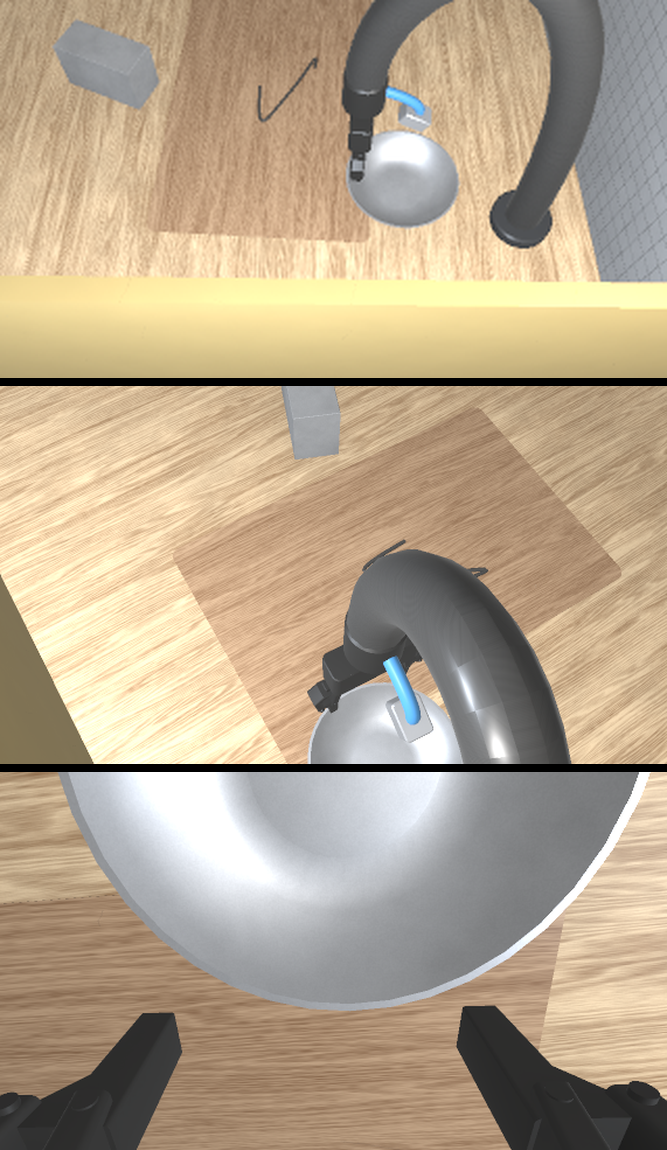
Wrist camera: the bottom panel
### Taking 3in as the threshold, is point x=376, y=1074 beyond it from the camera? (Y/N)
Y

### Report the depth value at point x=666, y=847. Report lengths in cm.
about 16.6cm

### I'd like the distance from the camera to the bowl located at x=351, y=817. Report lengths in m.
about 0.150m

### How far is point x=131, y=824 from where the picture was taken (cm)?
about 12.5cm

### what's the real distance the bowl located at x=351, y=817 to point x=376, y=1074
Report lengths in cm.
about 12.7cm

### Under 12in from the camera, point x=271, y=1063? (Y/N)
Y

